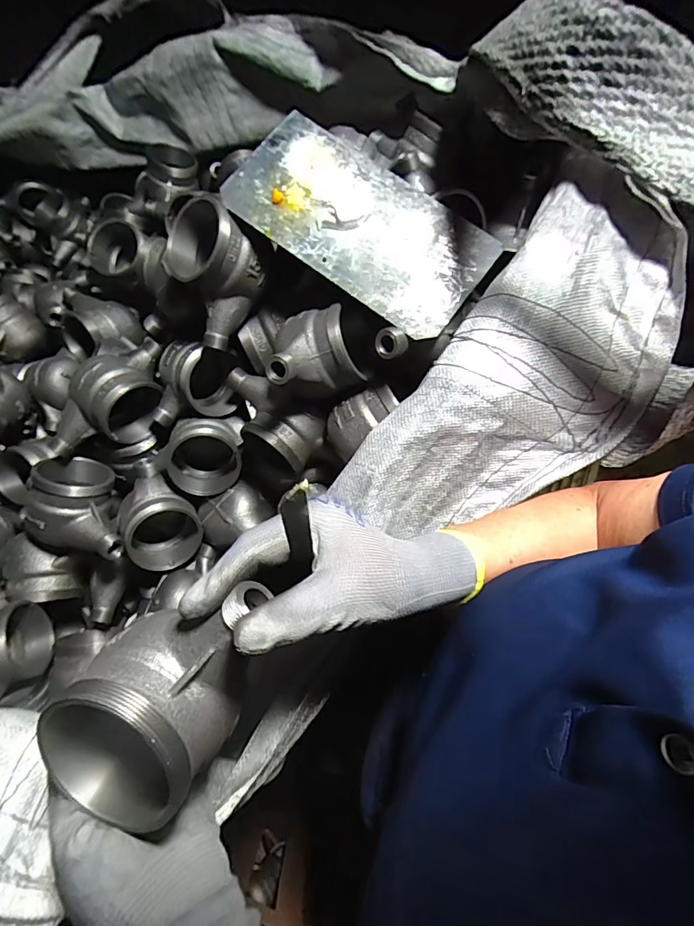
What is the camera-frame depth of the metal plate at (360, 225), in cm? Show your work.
Edges: (254, 150), (467, 297)
True size across the view ≈ 23.0 cm
Apparent size = √((467 − 254)² + (297 − 150)²) = 259 px
Focal length ≈ 440 px
Depth = focal length × true size / apparent size = 440 × 23.0 / 259 = 39.1 cm
